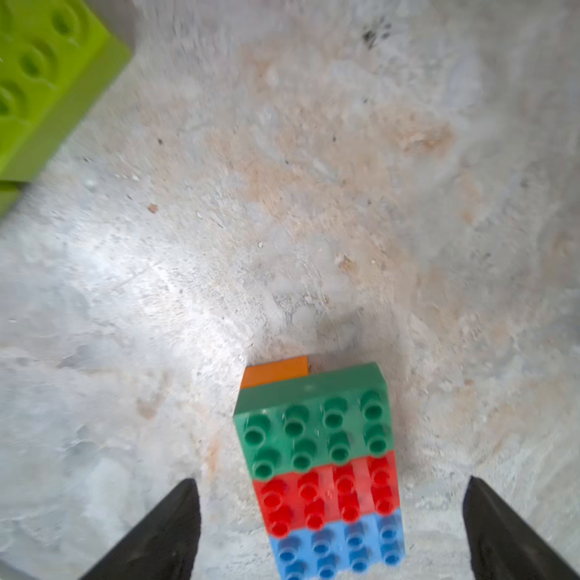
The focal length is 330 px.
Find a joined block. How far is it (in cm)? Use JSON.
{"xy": [339, 492], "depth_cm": 14.4}
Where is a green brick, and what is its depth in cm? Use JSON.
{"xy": [23, 63], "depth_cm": 11.1}
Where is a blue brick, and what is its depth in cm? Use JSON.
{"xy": [345, 546], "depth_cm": 15.6}
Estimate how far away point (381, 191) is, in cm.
15.1
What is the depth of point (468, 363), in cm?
18.0
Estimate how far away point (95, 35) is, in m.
0.111
